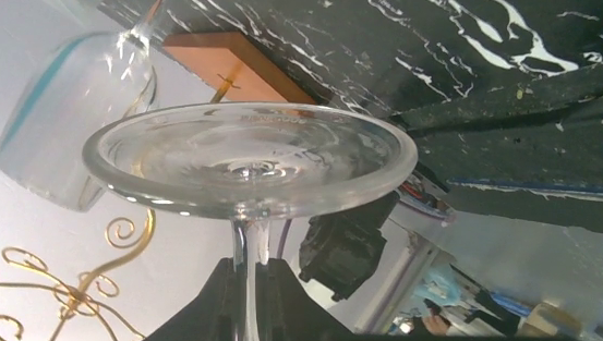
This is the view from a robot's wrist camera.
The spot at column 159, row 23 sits five hundred seventy-six millimetres from the camera.
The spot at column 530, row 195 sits three hundred sixty-five millimetres from the camera.
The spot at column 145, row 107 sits two hundred seventy millimetres from the camera.
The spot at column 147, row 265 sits eight hundred fifteen millimetres from the camera.
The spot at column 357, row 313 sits eight hundred eighty-five millimetres from the camera.
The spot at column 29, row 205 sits seven hundred sixty-eight millimetres from the camera.
